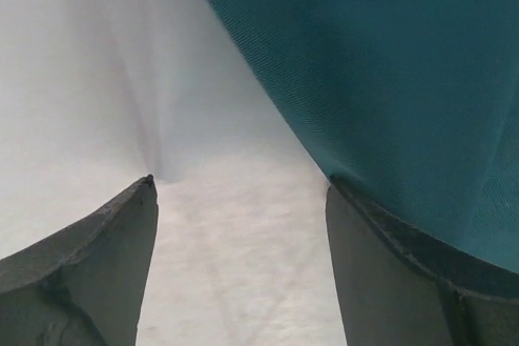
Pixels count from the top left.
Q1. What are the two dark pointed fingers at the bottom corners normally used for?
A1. Gripping and picking up objects

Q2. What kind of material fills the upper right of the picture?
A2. Teal fabric

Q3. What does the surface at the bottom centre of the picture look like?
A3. Pale, mottled, off-white surface

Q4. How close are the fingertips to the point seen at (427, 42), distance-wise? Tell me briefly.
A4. 72 millimetres away.

